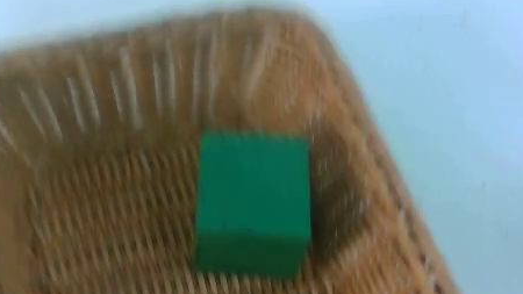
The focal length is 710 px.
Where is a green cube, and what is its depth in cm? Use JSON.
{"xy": [253, 230], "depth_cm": 30.3}
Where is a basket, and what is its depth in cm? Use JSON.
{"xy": [67, 141], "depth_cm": 37.1}
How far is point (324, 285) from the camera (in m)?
0.342
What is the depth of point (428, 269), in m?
0.293
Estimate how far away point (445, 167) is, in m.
0.389
